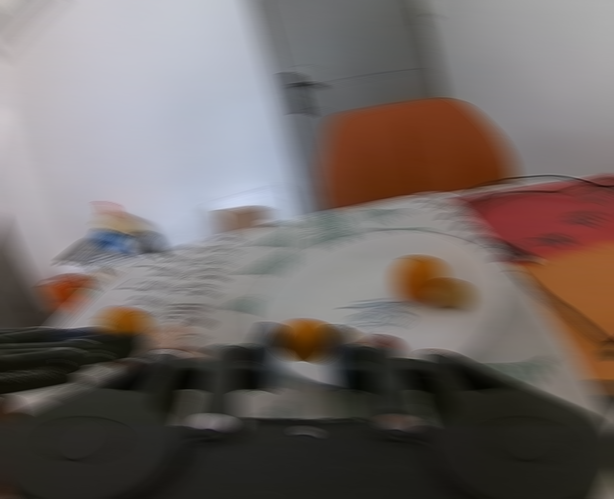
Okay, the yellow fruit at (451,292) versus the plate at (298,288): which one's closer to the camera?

Out of the yellow fruit at (451,292) and the plate at (298,288), closest to the camera is the yellow fruit.

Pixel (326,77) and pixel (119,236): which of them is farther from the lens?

Measured from the camera, the farther of pixel (326,77) and pixel (119,236) is pixel (119,236).

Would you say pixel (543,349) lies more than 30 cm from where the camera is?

nope

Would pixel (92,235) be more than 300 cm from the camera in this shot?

nope

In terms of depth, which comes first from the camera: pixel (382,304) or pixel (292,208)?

Of pixel (382,304) and pixel (292,208), the shallower in depth is pixel (382,304).

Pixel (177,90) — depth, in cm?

In this image, the depth of pixel (177,90) is roughly 152 cm.

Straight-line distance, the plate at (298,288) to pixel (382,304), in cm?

Measured in 3D, the distance from the plate at (298,288) to pixel (382,304) is 8 cm.

